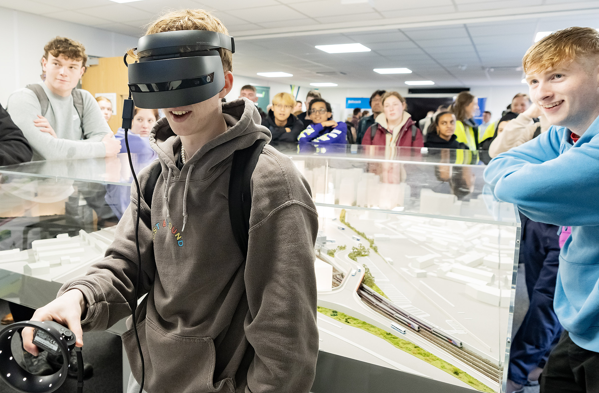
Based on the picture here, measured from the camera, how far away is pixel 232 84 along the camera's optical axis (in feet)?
3.36

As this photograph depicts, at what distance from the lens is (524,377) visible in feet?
9.00

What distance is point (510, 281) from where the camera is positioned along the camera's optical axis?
121 centimetres

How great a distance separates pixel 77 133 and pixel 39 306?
1.12 meters

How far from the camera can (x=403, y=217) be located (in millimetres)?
1349

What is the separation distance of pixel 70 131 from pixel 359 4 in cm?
386

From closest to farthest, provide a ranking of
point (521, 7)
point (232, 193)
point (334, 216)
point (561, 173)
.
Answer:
point (232, 193)
point (561, 173)
point (334, 216)
point (521, 7)

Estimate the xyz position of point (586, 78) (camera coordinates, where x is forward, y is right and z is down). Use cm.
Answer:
(128, 75, -31)

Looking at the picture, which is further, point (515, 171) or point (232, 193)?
point (515, 171)

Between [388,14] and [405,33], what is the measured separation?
0.98 m

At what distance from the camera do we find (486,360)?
1258mm

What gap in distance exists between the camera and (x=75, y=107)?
8.50 feet

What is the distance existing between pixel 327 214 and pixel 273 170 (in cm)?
60

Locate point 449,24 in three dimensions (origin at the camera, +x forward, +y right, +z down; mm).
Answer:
(6145, 1897, -2196)

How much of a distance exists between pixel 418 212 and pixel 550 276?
167 cm

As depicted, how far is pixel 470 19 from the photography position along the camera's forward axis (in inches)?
234

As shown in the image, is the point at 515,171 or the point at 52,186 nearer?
the point at 515,171

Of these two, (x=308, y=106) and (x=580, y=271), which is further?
(x=308, y=106)

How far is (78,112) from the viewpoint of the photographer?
2.62 metres

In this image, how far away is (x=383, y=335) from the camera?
1.38 metres

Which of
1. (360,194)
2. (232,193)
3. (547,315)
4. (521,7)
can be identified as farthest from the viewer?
(521,7)

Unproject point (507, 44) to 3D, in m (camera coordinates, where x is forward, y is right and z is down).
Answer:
(7.72, 3.28, -2.41)

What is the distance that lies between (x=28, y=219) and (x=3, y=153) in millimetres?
326
